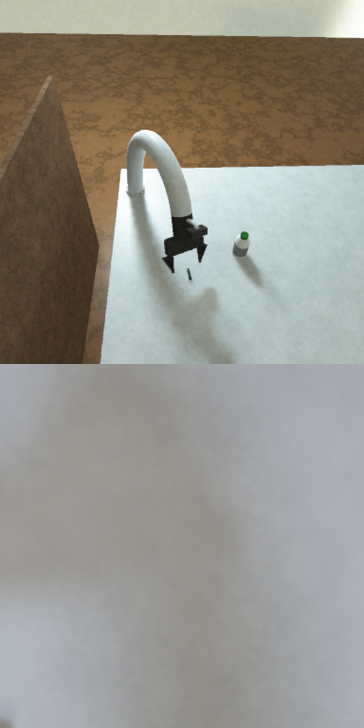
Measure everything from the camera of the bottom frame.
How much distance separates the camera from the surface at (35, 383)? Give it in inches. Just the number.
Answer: 12.0
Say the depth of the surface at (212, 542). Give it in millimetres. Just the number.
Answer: 306
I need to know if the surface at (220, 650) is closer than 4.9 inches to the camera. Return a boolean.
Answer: False
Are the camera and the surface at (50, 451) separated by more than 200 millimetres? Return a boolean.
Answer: True
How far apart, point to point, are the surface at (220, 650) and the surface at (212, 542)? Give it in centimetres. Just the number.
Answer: 6.1
